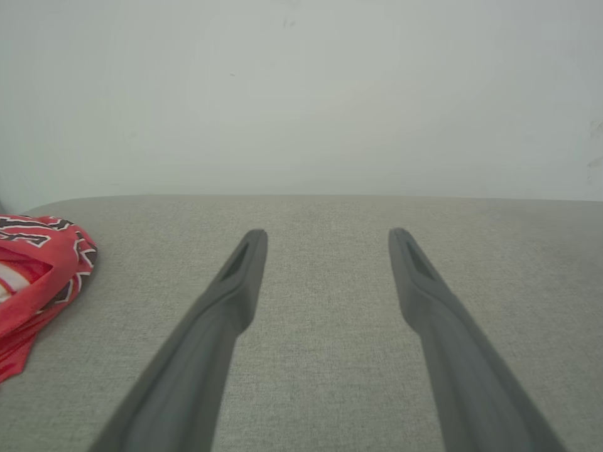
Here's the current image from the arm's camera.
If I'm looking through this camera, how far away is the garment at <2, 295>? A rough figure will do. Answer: Somewhere near 24 cm.
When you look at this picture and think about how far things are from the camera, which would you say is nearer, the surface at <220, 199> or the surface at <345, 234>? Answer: The surface at <345, 234>, by the look of it.
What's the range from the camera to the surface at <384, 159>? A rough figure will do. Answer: Close to 65 cm.
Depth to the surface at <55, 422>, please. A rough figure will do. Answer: It's about 20 cm away.
